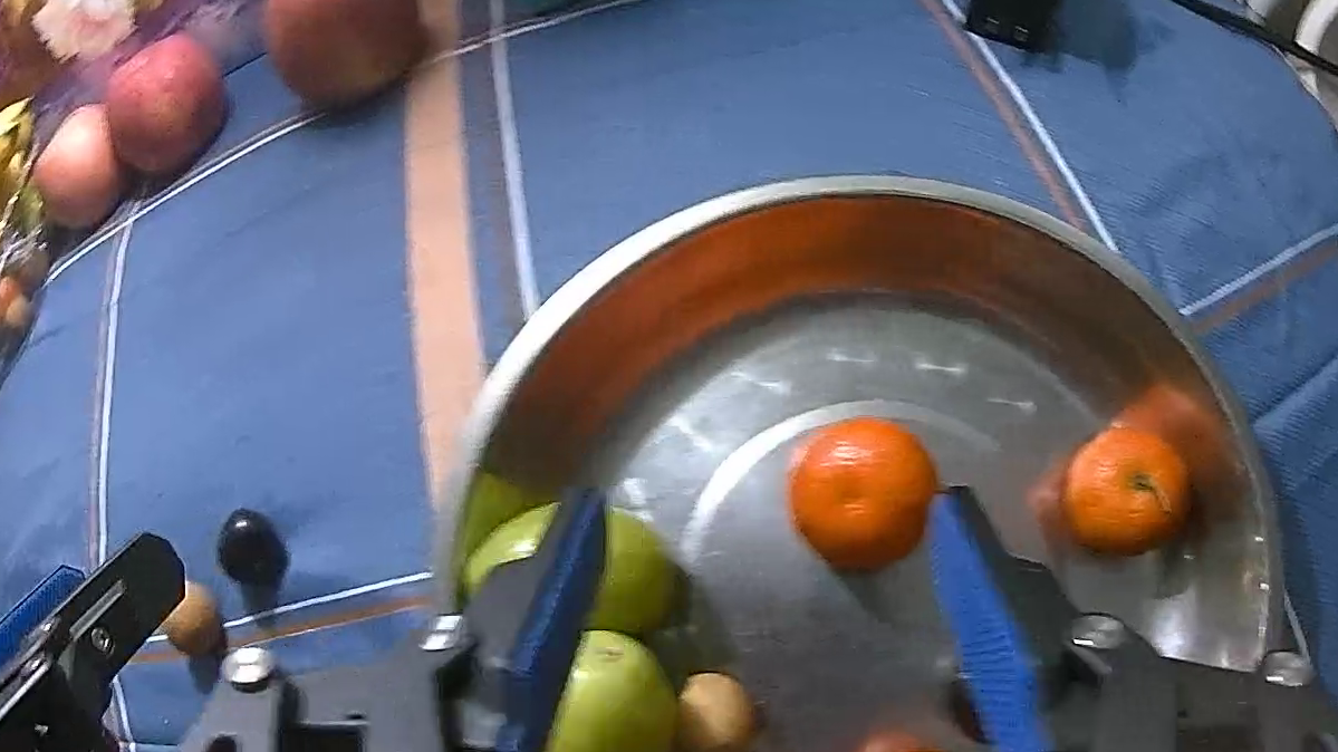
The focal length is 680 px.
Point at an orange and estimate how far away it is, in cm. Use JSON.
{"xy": [863, 482], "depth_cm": 16.1}
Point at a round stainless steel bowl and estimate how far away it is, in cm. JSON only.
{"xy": [763, 316], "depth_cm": 21.1}
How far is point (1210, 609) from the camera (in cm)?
15.7
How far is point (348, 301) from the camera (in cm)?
22.5
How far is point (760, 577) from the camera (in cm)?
18.5
